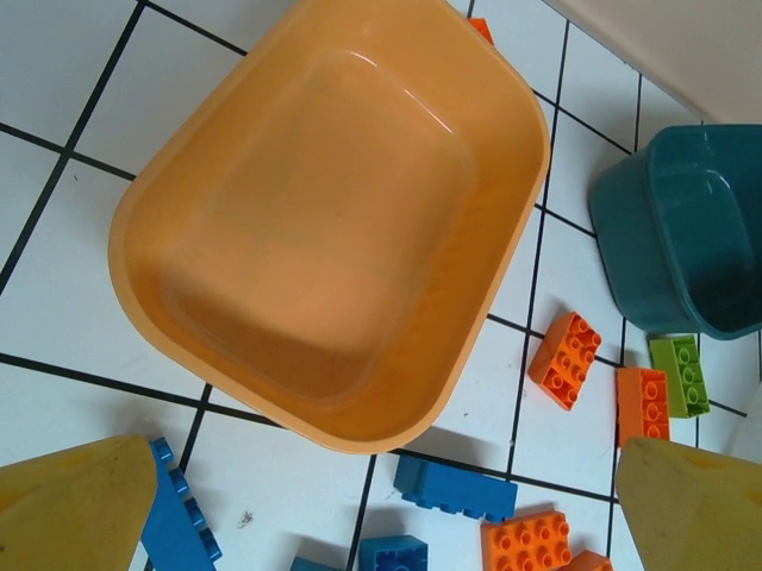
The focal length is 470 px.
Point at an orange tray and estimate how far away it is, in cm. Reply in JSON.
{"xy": [311, 249], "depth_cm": 27.4}
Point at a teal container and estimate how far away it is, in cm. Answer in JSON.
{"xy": [675, 211], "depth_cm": 44.1}
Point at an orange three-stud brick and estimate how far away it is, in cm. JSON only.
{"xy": [562, 362], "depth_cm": 31.6}
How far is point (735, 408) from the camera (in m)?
0.431
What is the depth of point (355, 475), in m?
0.263
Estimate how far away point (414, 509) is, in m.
0.275
